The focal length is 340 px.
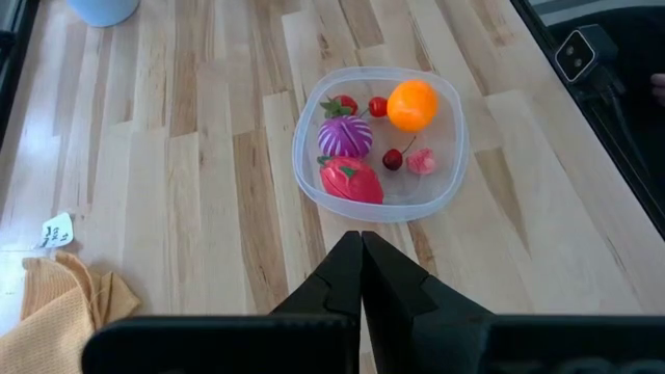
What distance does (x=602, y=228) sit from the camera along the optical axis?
32.4 centimetres

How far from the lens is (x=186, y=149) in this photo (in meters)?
0.41

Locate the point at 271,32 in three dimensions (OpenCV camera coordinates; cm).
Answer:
(-9.1, -22.5, 48.1)

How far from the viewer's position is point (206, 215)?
0.38 meters

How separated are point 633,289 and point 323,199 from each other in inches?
11.73

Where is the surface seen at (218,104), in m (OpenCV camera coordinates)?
(-0.152, -0.111, 0.438)

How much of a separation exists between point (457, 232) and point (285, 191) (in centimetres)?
18.8

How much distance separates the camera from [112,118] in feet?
1.47

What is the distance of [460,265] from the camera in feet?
1.07

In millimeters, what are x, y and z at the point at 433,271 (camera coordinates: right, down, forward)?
(96, 79, 326)

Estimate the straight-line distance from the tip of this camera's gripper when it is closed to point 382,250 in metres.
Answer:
0.02

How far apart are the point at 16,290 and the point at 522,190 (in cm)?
55.4

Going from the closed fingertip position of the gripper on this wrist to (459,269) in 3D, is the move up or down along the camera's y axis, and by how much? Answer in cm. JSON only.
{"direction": "down", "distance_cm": 5.8}

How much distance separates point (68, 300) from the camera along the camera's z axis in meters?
0.34

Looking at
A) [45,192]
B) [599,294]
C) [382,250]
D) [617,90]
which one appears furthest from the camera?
[45,192]

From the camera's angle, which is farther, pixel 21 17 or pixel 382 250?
pixel 21 17

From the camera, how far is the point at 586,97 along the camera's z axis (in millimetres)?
376

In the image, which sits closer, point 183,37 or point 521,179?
point 521,179

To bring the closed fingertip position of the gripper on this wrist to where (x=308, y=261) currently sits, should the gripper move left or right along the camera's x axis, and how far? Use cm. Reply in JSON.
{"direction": "left", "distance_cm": 3.8}

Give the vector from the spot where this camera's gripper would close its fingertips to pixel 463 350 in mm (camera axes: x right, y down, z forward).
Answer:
(6, 1, -68)

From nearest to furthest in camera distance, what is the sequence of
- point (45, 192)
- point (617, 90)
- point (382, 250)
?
point (382, 250) → point (617, 90) → point (45, 192)

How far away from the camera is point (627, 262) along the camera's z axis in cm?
31.0

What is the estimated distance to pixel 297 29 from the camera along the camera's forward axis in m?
0.48

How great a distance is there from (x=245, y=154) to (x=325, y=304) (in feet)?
1.19

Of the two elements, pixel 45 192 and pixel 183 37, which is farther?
pixel 183 37

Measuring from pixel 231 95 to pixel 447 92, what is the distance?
275mm

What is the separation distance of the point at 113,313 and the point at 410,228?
312mm
